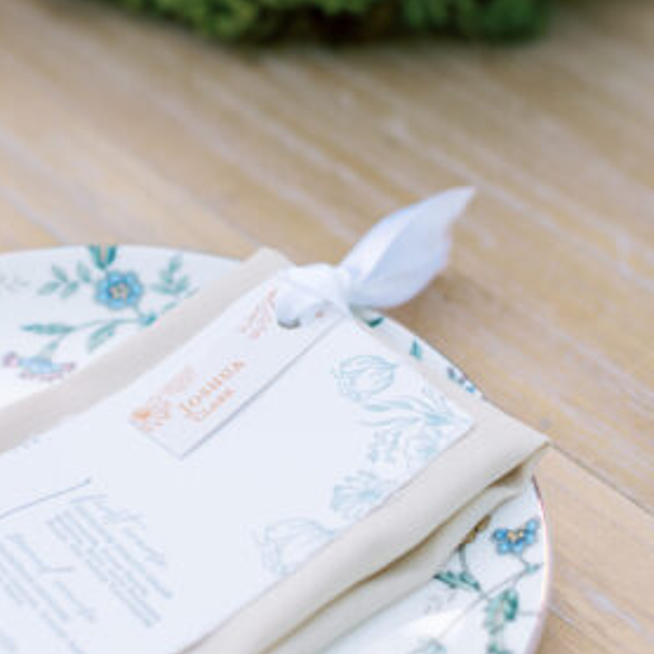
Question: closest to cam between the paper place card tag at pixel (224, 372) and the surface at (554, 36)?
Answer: paper place card tag at pixel (224, 372)

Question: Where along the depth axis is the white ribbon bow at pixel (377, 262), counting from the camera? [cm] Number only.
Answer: 64.2

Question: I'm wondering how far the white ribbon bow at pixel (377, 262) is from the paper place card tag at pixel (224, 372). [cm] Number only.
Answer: 6.9

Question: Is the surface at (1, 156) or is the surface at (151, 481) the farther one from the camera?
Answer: surface at (1, 156)

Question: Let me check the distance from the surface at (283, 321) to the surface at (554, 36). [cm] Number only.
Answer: 28.3

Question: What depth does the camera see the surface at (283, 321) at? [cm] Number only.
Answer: 61.6

